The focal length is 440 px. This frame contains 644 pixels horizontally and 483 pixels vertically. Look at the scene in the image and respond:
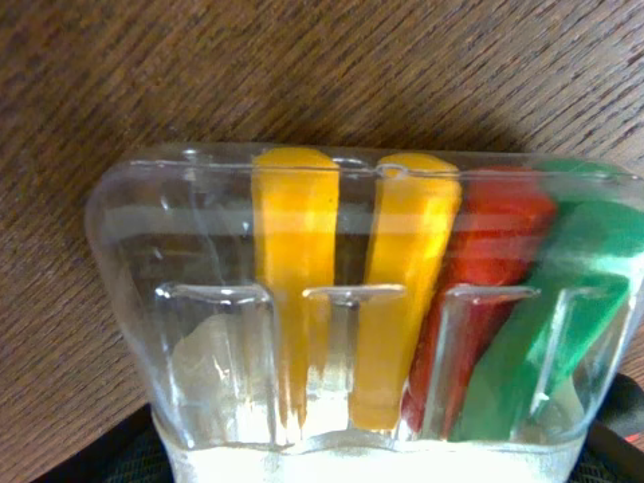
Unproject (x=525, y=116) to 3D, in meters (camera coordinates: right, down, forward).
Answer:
(0.032, -0.020, 0.066)

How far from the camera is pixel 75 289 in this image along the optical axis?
3.37 inches

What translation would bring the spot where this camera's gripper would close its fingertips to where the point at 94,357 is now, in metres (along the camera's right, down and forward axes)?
(-0.055, -0.010, 0.000)

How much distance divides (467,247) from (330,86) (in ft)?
0.102

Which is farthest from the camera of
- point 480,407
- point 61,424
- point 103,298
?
point 61,424

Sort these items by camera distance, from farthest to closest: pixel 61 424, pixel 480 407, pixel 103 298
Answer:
1. pixel 61 424
2. pixel 103 298
3. pixel 480 407

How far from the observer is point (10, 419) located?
10.6cm

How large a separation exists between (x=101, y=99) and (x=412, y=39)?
0.046 meters

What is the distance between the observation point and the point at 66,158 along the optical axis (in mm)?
71

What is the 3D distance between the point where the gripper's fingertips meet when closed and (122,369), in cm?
5.1

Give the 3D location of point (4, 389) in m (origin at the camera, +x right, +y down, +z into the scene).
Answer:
(-0.069, 0.032, 0.101)

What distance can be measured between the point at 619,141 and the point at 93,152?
0.085 meters

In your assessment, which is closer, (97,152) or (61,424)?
(97,152)

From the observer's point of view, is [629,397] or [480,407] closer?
[480,407]

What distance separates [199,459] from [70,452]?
0.069m

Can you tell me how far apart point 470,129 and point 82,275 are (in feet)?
0.241

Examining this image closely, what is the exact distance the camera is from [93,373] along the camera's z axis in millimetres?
98

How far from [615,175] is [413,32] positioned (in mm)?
42

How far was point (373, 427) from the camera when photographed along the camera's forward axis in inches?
2.36

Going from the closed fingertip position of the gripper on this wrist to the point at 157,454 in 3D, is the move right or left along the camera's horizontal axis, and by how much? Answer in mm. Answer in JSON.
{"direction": "left", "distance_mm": 34}

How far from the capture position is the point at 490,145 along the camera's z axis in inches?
2.71

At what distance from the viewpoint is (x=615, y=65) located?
6.2 cm

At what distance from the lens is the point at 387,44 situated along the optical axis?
6.1 cm

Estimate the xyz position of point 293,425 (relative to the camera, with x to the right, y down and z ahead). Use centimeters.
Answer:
(-0.4, 2.6, 6.1)

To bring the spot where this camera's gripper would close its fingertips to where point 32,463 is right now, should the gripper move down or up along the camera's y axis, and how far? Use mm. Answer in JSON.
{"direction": "down", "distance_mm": 22}

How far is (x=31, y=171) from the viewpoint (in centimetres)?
7.3
